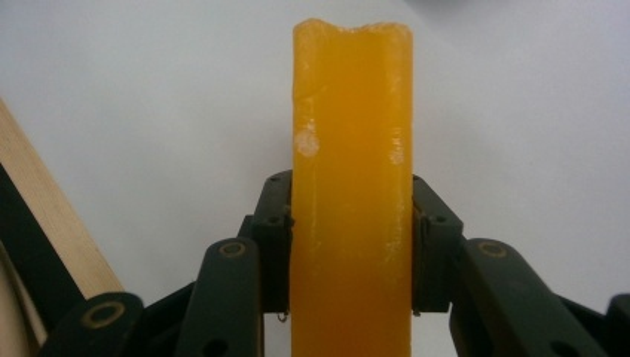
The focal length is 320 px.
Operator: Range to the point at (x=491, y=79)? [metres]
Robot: around 0.195 metres
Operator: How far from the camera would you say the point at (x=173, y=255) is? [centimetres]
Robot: around 18.4 centimetres
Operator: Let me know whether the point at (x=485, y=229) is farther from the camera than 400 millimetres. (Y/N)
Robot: N
